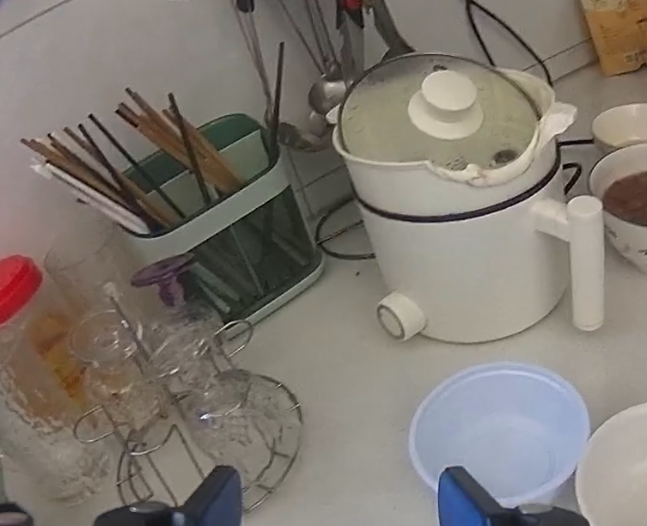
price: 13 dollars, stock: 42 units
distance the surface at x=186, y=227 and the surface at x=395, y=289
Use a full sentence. The distance of the surface at x=186, y=227 from the surface at x=395, y=289 is about 189 millimetres.
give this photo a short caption a white electric pot, a chopstick holder and some glassware sit on a kitchen counter.
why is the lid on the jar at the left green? it's not green, the jar's lid is red.
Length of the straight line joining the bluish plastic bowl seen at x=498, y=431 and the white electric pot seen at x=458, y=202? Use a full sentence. The distance of the bluish plastic bowl seen at x=498, y=431 from the white electric pot seen at x=458, y=202 is about 169 millimetres.
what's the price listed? 13 dollars
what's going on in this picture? a gripper reaches over a pale counter with a lidded pot, bowls, a holder full of chopsticks, and glasses on a wire rack.
